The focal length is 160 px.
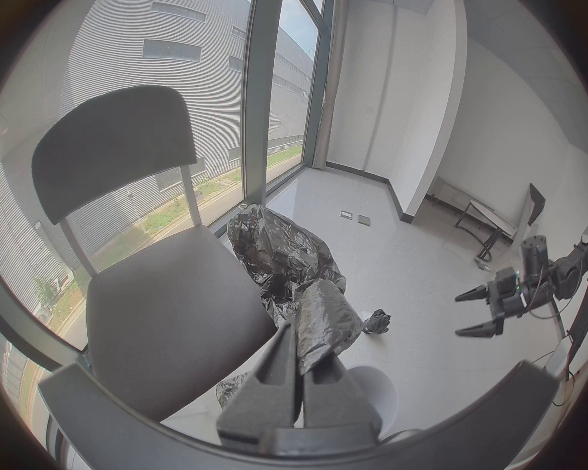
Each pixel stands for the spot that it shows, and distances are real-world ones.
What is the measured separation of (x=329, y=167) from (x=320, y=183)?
34.43 inches

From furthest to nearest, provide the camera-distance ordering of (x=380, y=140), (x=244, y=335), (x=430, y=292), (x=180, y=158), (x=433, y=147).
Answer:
(x=380, y=140)
(x=433, y=147)
(x=430, y=292)
(x=180, y=158)
(x=244, y=335)

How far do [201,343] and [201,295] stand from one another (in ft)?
0.293

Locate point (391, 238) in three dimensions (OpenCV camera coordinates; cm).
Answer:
(81.5, 2.8, 124.8)

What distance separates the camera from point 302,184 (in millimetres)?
1854

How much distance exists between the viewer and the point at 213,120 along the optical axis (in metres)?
0.732

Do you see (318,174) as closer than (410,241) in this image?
No

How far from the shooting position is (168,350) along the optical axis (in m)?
0.177

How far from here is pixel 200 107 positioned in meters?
0.622

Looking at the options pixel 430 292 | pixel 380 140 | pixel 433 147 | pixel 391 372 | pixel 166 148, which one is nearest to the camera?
pixel 166 148

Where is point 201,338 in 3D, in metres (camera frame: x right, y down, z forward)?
(-0.144, 0.160, 0.205)

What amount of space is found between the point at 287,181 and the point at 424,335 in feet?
6.058

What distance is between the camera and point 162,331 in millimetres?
196

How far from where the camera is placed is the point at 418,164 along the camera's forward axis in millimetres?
1333

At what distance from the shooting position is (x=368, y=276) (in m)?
0.917

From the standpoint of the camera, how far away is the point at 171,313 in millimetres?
223

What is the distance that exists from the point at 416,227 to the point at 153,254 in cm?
198.9

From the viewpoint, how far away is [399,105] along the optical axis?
1.687 metres

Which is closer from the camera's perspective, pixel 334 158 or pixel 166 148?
pixel 166 148

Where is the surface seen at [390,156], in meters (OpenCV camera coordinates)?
(1.515, -1.247, 2.190)

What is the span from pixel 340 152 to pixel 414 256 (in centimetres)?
201.0

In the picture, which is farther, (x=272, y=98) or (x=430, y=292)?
(x=272, y=98)

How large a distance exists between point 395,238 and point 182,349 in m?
1.492
